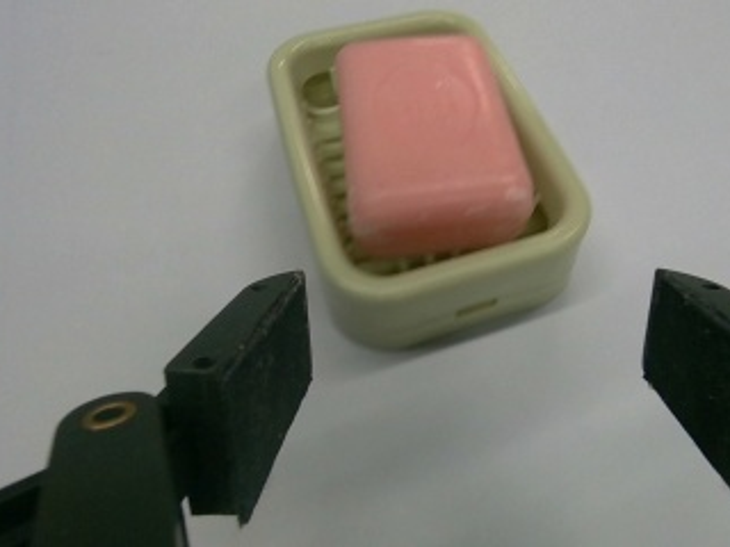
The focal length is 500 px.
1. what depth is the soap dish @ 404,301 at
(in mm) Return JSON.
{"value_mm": 138}
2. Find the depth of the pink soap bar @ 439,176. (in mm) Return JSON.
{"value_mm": 138}
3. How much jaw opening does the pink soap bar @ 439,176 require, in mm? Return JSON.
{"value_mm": 51}
